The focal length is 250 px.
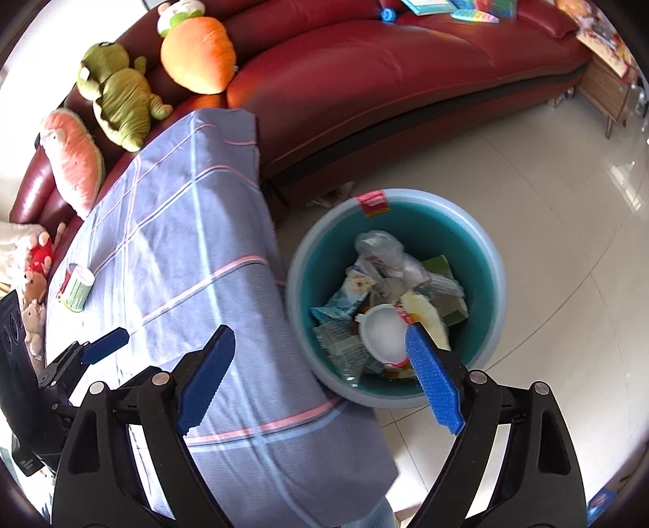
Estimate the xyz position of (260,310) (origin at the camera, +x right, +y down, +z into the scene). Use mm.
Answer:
(-51, 40, 204)

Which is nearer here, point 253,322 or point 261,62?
point 253,322

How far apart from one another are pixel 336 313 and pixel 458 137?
0.855 m

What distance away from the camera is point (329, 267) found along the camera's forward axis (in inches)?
12.86

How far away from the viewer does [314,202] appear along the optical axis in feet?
2.470

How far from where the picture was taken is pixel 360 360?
0.798 feet

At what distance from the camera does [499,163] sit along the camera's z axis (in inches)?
26.42

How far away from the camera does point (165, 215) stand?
297 millimetres

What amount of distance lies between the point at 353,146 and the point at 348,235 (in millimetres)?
343

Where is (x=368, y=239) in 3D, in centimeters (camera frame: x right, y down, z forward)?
(5.4, -2.6, 27.7)

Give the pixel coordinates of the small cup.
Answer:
[76, 290]

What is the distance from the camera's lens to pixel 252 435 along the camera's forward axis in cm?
16.3

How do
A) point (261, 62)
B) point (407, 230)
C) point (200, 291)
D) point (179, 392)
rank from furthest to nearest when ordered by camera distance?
point (261, 62) > point (407, 230) > point (200, 291) > point (179, 392)

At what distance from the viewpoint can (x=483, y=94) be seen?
19.27 inches

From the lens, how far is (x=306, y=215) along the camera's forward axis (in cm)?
79.5

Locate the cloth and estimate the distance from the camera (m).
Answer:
(182, 252), 0.258 m

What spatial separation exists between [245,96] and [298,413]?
2.110 feet

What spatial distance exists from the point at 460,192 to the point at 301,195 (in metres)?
0.498

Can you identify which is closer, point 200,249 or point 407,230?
point 200,249
